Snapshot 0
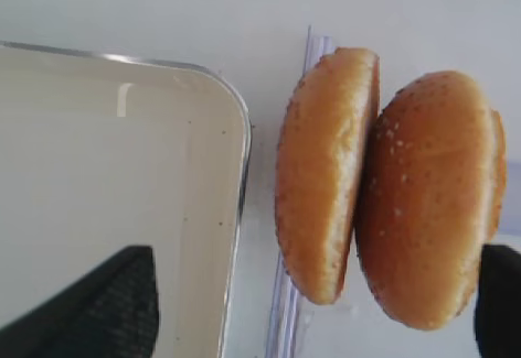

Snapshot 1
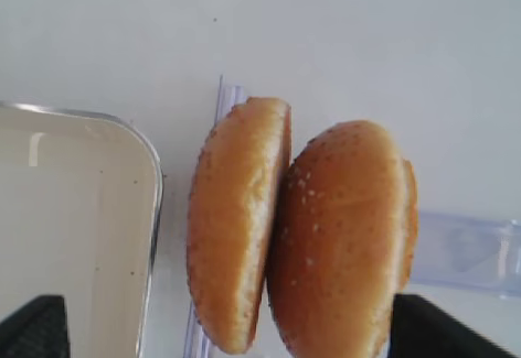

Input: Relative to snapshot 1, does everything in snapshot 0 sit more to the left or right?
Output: right
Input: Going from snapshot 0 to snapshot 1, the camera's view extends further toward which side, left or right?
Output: right
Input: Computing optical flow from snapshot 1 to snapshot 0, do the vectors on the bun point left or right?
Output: right
